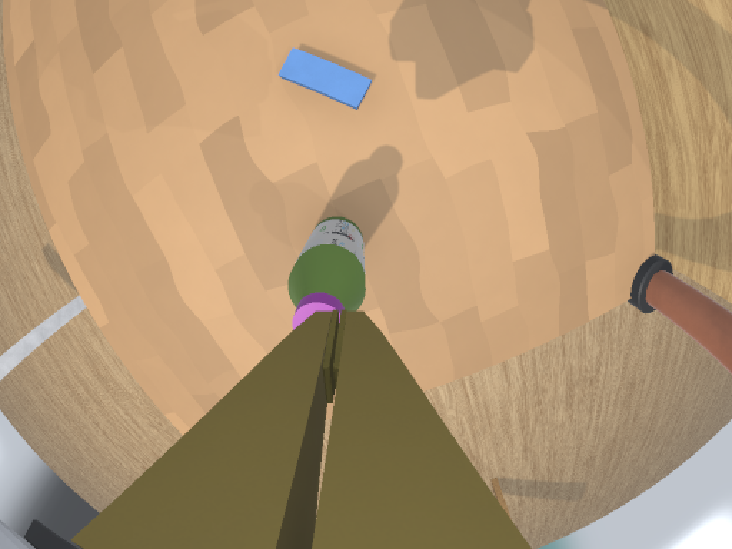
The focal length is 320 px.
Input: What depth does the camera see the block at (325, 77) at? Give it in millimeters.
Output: 254
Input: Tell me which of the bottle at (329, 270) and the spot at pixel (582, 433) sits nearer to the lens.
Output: bottle at (329, 270)
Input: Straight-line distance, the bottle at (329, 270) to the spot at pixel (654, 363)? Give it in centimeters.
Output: 225.0
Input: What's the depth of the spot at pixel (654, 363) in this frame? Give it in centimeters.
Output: 138.6
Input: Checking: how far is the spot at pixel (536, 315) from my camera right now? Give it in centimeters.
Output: 37.3
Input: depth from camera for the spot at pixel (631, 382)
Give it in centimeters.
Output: 142.4
